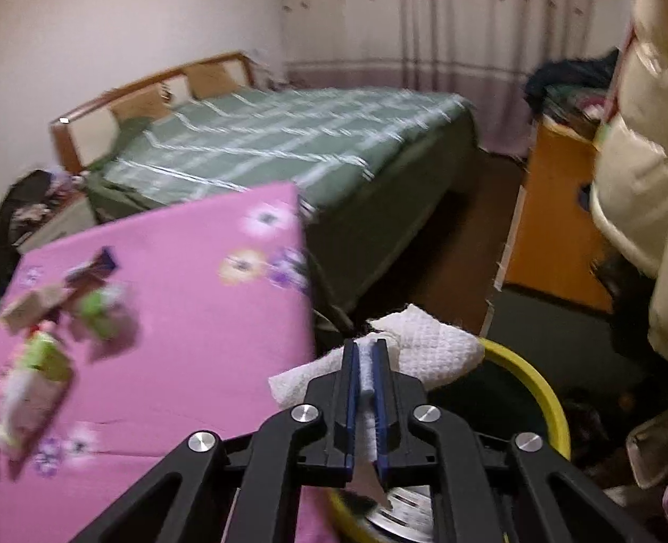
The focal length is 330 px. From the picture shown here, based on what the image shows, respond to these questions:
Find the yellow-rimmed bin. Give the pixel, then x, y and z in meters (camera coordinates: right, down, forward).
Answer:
(552, 400), at (0.206, 0.125, 0.243)

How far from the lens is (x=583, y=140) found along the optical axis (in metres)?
1.184

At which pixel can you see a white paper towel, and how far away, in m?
(430, 352), 0.125 m

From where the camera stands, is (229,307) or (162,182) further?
(162,182)

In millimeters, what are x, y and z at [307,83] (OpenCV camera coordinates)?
(-317, -2012, 3103)

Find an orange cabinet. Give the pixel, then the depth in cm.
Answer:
(558, 235), 63.4 cm

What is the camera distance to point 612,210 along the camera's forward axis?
25.6 cm

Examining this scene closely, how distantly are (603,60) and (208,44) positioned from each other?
313.1cm

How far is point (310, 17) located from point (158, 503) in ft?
12.125

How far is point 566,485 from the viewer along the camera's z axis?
0.046 metres

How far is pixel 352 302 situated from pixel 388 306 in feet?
1.256

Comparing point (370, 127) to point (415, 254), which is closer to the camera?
point (370, 127)

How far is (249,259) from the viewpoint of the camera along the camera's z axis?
1.261 feet

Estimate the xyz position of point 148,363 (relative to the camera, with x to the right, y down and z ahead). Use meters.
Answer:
(-0.189, 0.091, 0.282)

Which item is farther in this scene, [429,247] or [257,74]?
[257,74]

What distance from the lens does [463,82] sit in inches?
90.08

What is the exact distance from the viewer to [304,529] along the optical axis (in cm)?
16.6

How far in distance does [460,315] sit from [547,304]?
0.802m

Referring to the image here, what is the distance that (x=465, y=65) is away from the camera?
2.195 m

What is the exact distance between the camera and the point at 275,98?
2314 millimetres
